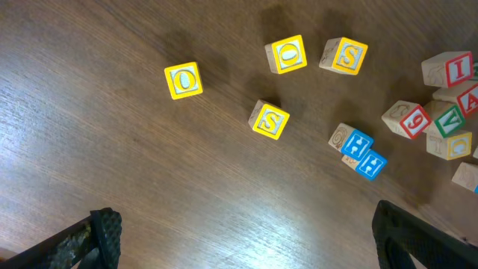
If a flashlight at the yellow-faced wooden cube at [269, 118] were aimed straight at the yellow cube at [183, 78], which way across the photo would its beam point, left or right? left
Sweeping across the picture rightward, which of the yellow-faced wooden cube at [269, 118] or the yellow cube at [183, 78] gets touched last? the yellow-faced wooden cube
